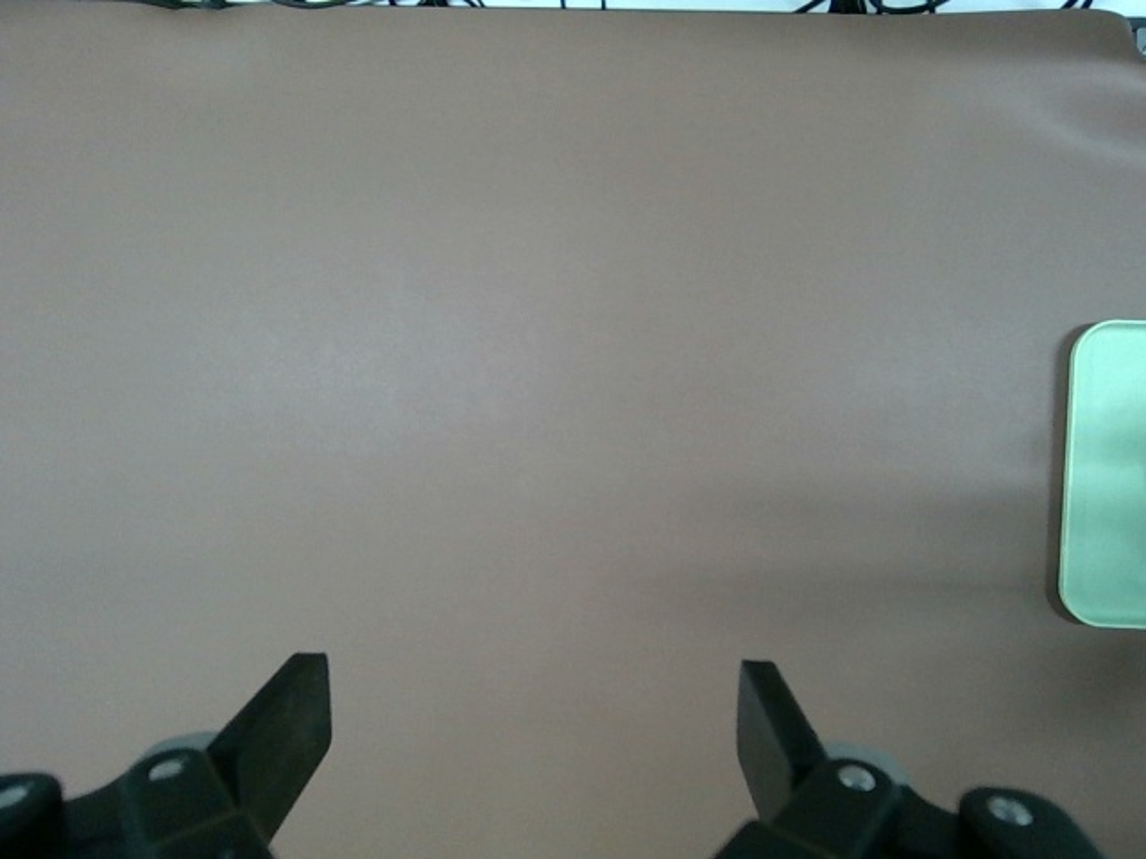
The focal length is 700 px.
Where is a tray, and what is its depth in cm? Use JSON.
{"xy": [1109, 473], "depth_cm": 59.6}
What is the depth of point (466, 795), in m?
0.63
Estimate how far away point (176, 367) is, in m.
0.63
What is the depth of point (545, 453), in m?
0.62
